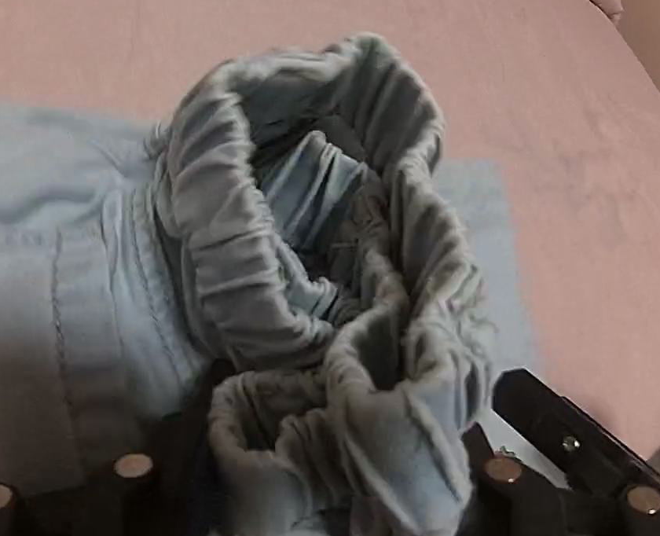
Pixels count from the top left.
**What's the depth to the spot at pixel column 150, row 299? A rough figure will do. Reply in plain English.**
The spot at pixel column 150, row 299 lies at roughly 127 mm from the camera.

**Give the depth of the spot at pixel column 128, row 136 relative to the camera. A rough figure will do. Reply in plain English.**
The picture puts the spot at pixel column 128, row 136 at a depth of 150 mm.

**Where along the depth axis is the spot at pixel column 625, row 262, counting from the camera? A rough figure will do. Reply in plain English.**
Along the camera's viewing axis, the spot at pixel column 625, row 262 is 333 mm out.

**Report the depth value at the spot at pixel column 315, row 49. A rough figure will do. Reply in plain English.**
The spot at pixel column 315, row 49 appears at a camera distance of 254 mm.

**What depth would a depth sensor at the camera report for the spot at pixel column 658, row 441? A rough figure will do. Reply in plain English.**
The distance from the camera to the spot at pixel column 658, row 441 is 273 mm.

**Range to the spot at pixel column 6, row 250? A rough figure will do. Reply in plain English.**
From the look of it, the spot at pixel column 6, row 250 is 119 mm from the camera.

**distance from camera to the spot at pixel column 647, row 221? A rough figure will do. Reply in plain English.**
The distance from the camera to the spot at pixel column 647, row 221 comes out to 397 mm.

